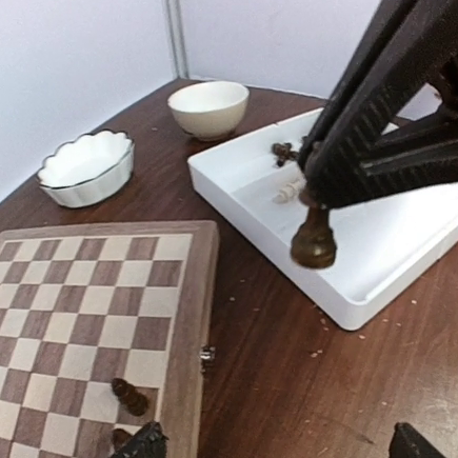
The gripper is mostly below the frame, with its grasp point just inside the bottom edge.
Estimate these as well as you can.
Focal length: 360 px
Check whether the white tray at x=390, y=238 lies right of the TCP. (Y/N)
Y
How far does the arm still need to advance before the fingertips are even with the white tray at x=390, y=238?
10.8 inches
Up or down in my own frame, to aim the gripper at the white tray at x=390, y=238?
down
